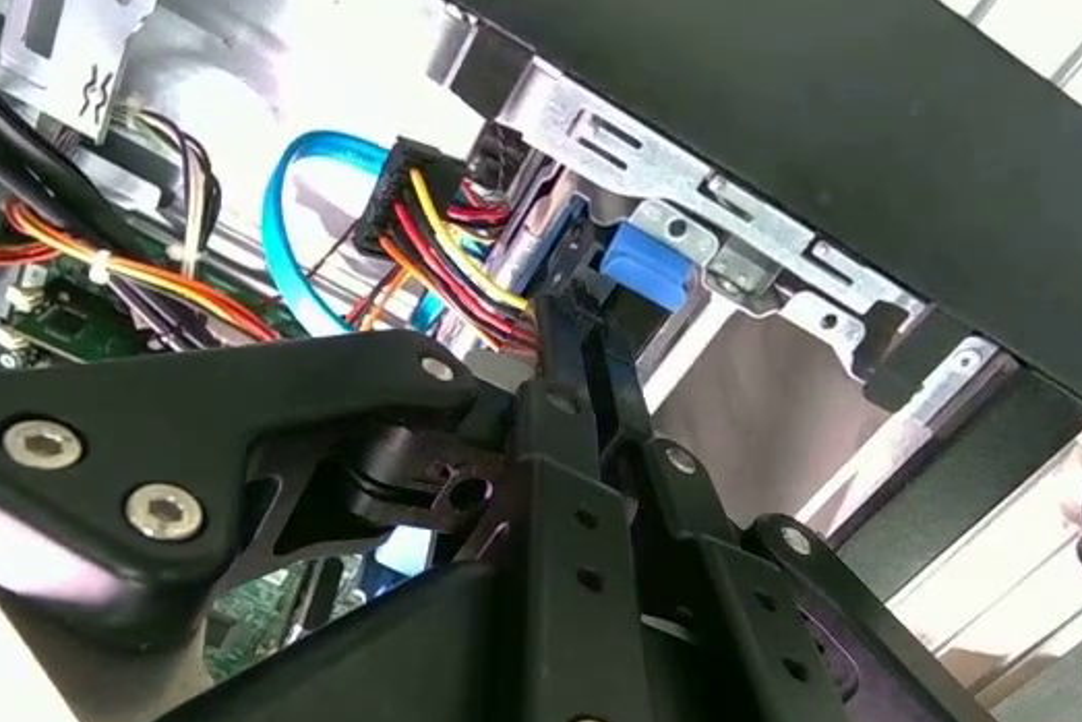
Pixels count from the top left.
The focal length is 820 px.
The blue carrier — how wide is it in reality? Roughly is fine. 11 mm
how long the blue carrier is? Roughly is fine. 18 mm
Guess how far the blue carrier is from the lens. Roughly is fine. 151 mm
